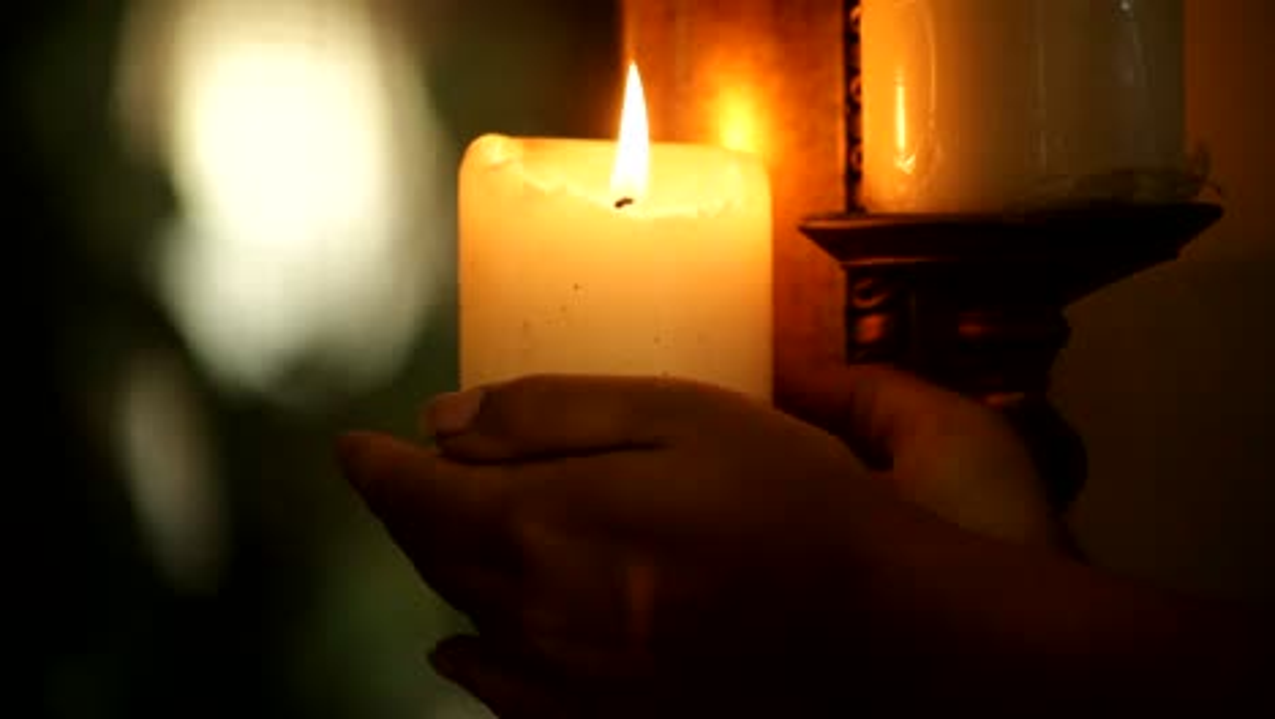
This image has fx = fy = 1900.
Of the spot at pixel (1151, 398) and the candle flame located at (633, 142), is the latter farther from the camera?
no
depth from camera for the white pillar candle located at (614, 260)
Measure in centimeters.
The camera is separated from the white pillar candle located at (614, 260) by 42.5 centimeters.
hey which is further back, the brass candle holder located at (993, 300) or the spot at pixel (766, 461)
Looking at the brass candle holder located at (993, 300) and the spot at pixel (766, 461), the one further back is the brass candle holder located at (993, 300).
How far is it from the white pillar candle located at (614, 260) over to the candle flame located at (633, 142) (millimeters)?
Measured point to point, the white pillar candle located at (614, 260) and the candle flame located at (633, 142) are 29 millimeters apart.
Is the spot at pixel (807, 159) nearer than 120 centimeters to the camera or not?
yes
